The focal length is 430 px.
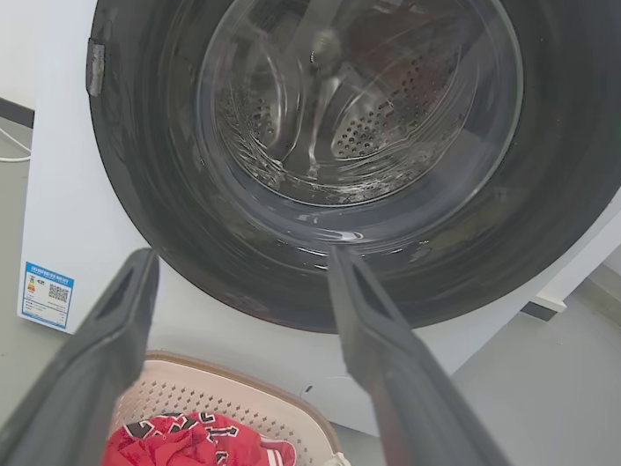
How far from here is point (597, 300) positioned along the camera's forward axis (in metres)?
1.676

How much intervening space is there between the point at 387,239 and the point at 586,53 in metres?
0.250

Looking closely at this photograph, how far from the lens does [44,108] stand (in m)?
0.422

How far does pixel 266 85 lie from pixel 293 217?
0.517 feet

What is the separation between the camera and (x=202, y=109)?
440 millimetres

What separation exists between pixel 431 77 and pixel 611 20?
14.2cm

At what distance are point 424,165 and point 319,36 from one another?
0.596 feet

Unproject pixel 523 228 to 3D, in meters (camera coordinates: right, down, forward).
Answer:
(0.208, -0.004, 0.457)

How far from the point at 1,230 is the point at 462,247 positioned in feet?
2.579

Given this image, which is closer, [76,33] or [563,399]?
[76,33]

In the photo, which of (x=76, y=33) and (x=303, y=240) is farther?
(x=303, y=240)

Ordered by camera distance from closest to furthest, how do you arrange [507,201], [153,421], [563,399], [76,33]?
[76,33], [507,201], [153,421], [563,399]

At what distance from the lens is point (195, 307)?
0.570m

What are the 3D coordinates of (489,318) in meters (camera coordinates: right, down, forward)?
(0.221, 0.107, 0.574)

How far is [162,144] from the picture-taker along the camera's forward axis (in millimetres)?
419

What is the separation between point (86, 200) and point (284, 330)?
305mm

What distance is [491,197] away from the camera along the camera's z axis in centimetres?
45.6

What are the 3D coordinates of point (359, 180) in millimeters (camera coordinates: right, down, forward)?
(55, -62, 516)

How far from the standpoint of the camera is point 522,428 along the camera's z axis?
955mm

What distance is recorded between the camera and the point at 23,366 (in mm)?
571

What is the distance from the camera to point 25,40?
0.919 m

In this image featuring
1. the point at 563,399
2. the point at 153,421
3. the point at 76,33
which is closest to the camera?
the point at 76,33

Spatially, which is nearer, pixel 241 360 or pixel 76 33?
pixel 76 33
